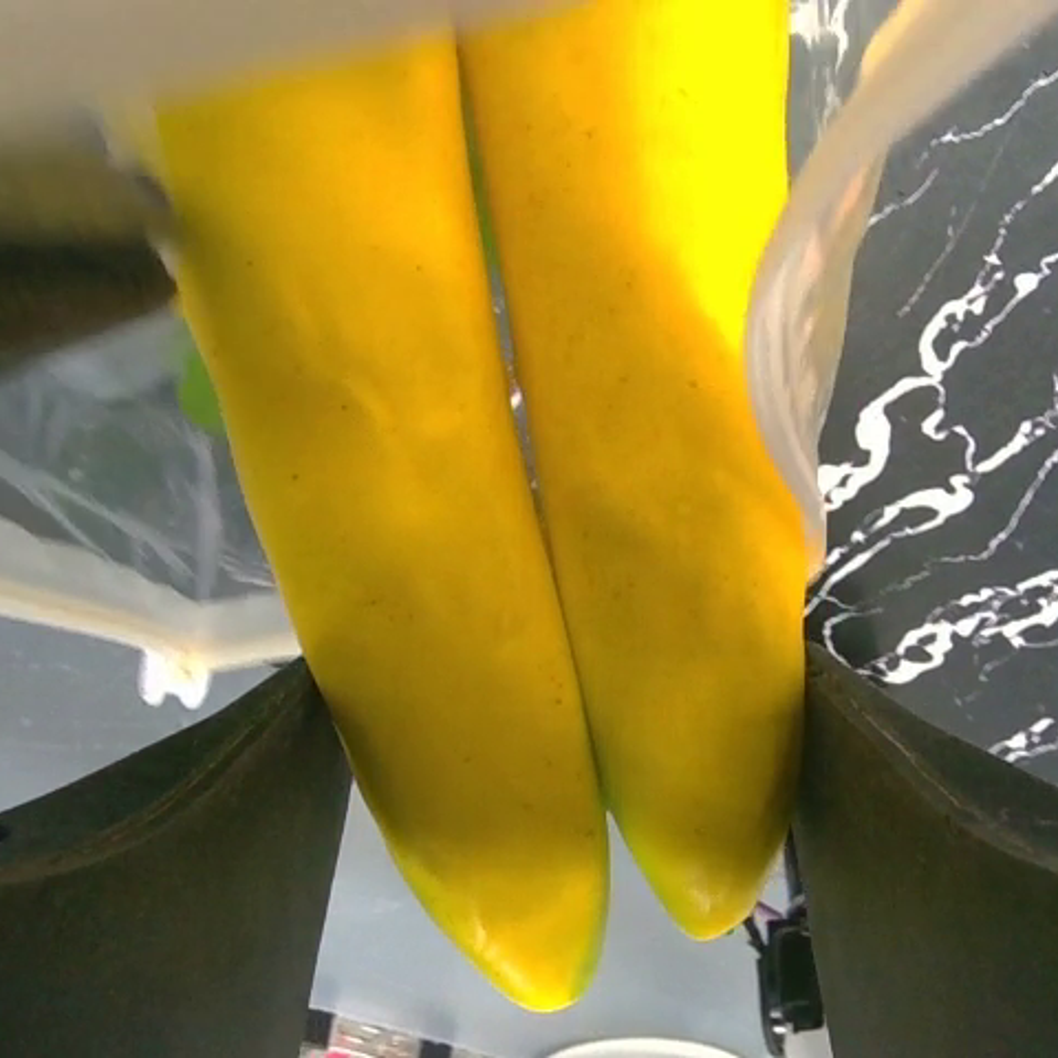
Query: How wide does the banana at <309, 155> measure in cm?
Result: ~3.1 centimetres
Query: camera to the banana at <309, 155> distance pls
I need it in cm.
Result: ~8.9 centimetres
